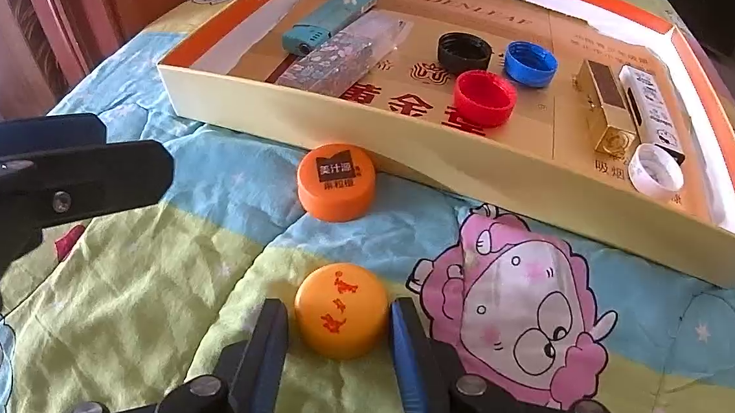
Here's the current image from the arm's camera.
Q1. From the camera, how far is the yellow-orange cap at column 342, row 302, in meters? Round it. Format: JSON
A1. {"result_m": 0.12}

Q2. What's the actual width across the yellow-orange cap at column 342, row 302, in meters? Round it. Format: JSON
A2. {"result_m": 0.03}

